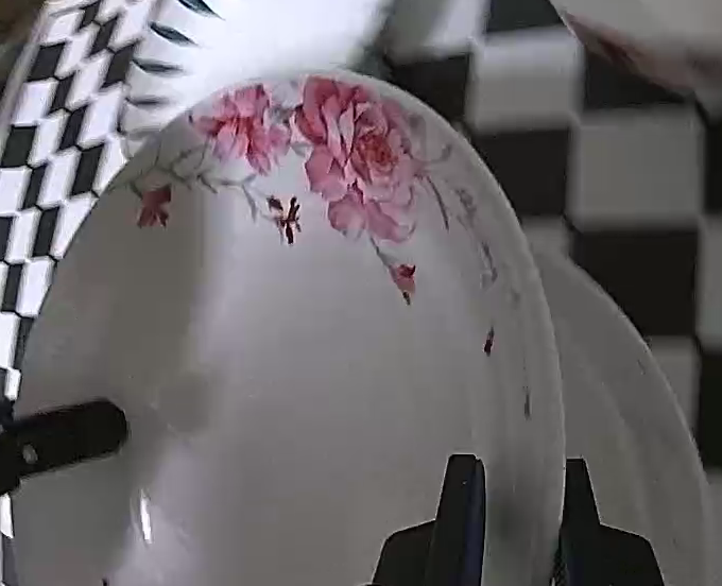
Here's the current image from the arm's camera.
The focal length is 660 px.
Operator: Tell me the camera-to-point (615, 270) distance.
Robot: The camera is 19.6 centimeters from point (615, 270).
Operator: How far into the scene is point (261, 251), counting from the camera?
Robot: Roughly 19.3 centimeters.
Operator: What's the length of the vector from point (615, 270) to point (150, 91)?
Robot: About 27.3 centimeters.
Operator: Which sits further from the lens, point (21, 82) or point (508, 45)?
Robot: The more distant is point (21, 82).
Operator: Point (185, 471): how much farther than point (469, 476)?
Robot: Point (185, 471) is 9.6 centimeters farther back.
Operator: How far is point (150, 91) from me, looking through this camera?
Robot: 34.7 centimeters from the camera.
